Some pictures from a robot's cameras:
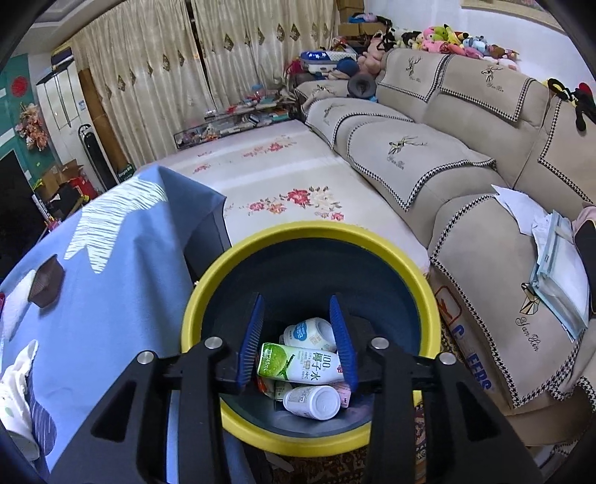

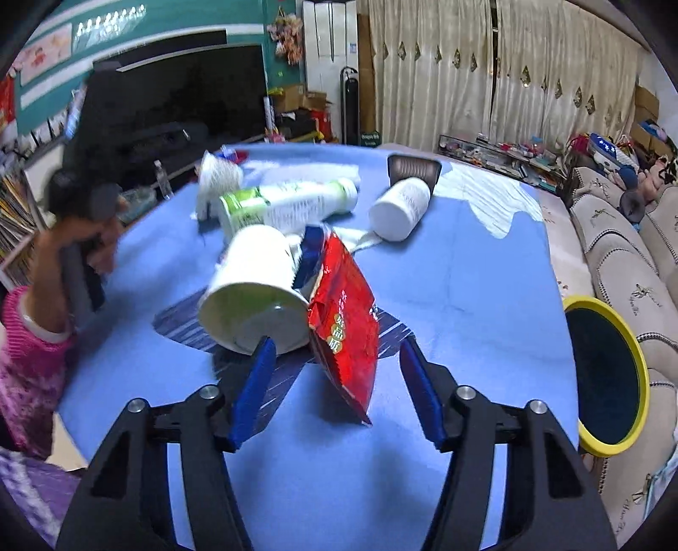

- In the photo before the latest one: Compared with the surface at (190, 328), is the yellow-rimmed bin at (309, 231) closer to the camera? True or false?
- false
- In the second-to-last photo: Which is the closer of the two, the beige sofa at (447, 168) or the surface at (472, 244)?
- the surface at (472, 244)
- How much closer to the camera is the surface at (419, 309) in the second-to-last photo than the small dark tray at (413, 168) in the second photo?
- 4.2 inches
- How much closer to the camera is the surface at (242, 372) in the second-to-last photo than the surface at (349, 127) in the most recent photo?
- 83.5 inches
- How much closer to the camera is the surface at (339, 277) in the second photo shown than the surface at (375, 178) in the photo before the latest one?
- 31.9 inches
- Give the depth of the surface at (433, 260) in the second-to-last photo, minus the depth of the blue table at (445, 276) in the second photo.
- 16.9 inches
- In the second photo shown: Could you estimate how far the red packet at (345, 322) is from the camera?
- 5.2 inches
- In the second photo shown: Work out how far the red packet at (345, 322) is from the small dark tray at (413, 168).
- 9.3 inches
